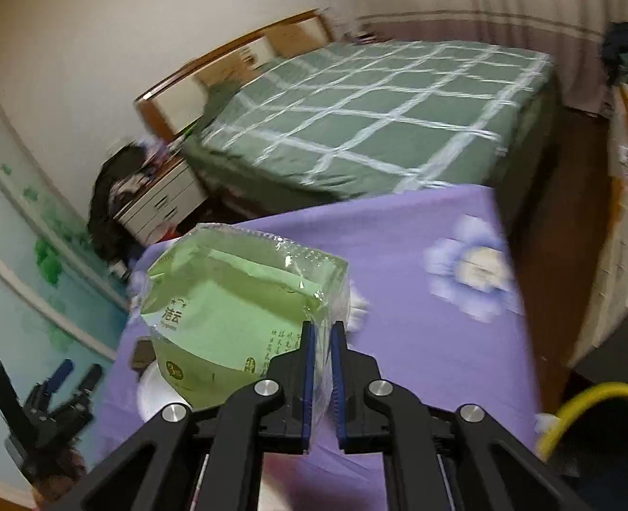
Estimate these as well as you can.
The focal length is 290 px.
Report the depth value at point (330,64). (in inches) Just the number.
73.5
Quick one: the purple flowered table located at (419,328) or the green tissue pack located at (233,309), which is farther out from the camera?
purple flowered table
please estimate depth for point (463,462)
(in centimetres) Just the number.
5.1
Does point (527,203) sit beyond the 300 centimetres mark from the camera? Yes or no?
No.
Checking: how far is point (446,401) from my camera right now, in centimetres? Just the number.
23.3
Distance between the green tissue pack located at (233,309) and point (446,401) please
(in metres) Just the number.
0.217
